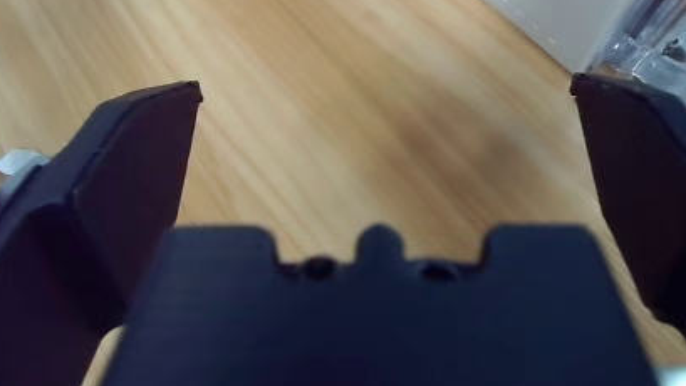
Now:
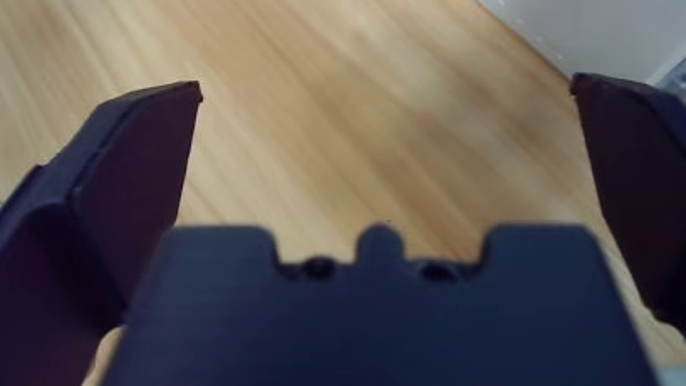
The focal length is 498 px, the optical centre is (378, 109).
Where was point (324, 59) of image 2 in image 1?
[344, 34]
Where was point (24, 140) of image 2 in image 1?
[65, 97]
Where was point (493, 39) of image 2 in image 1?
[484, 20]
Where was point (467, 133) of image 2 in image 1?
[463, 92]
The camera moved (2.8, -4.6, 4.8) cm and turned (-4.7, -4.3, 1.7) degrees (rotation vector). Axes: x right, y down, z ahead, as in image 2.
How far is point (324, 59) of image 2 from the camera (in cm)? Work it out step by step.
In image 1: (344, 34)
Lens distortion: small
Without the rotation = (344, 34) rotated by (4.7, 4.3, -1.7) degrees = (378, -8)
Disparity in y = -8 - 59 = -67 px
Pixels from centre = -8 - 109 = -117 px
Depth = (focal length * move down - pixels from centre * move ahead) / disparity = (498 * (-4.6) - (-117) * 4.8) / (-67) = (-2290.8 - (-561.6)) / (-67) = -1729.2 / (-67) = 25.8 cm
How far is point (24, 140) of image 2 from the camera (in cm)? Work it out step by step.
In image 1: (65, 97)
Lens distortion: small
Without the rotation = (65, 97) rotated by (4.7, 4.3, -1.7) degrees = (113, 66)
Disparity in x = 113 - 24 = 89 px
Pixels from centre = 113 - 378 = -265 px
Depth = (focal length * move right - pixels from centre * move ahead) / disparity = (498 * 2.8 - (-265) * 4.8) / 89 = (1394.4 - (-1272)) / 89 = 2666.4 / 89 = 30.0 cm
